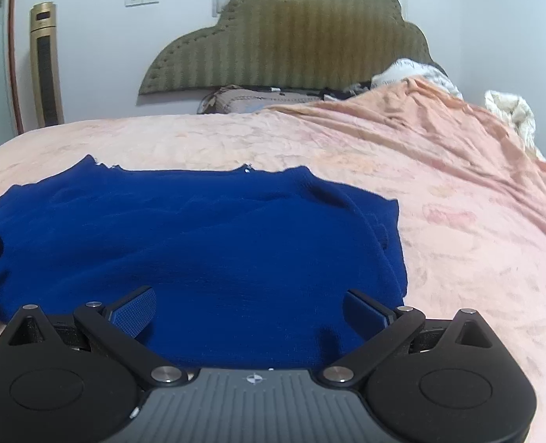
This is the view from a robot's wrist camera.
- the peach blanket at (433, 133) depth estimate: 0.550 meters
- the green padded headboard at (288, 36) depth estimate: 1.323 meters
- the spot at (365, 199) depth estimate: 0.314 meters
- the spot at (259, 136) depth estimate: 0.532 meters
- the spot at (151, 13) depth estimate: 1.084 meters
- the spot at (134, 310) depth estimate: 0.104 meters
